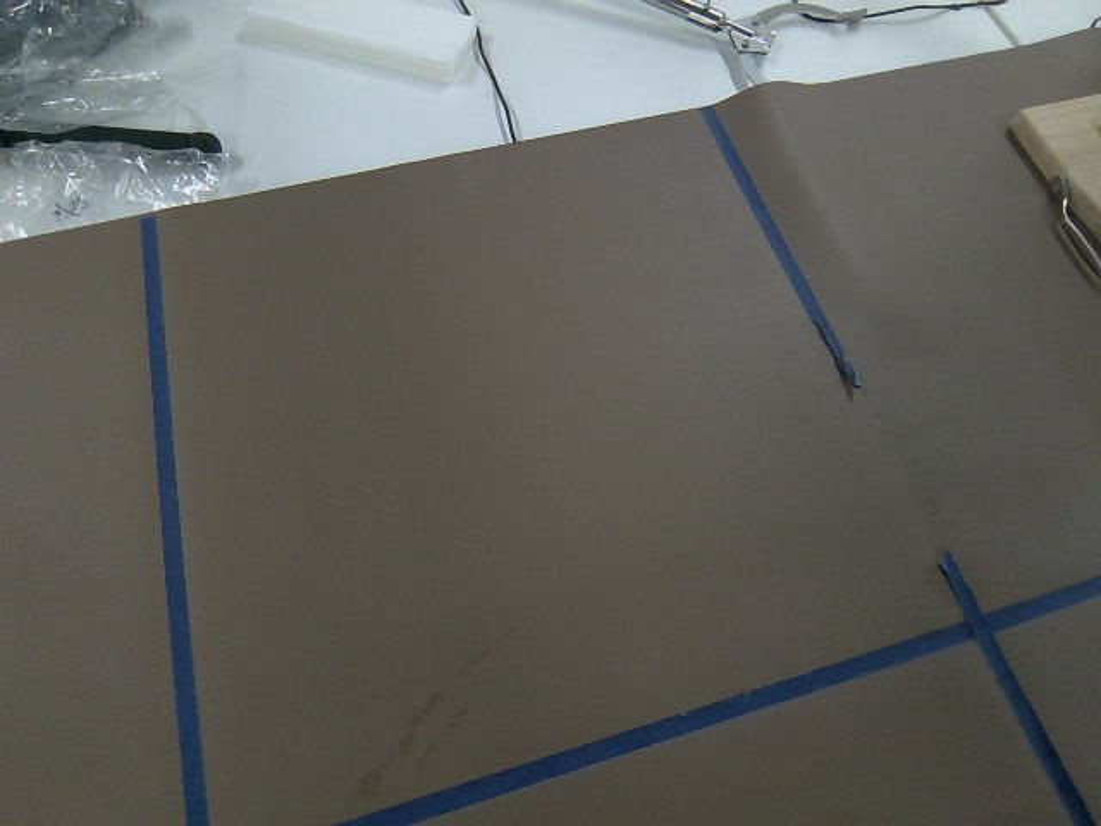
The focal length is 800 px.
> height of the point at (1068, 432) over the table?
Its height is 0mm.
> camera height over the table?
The camera is at 422mm.
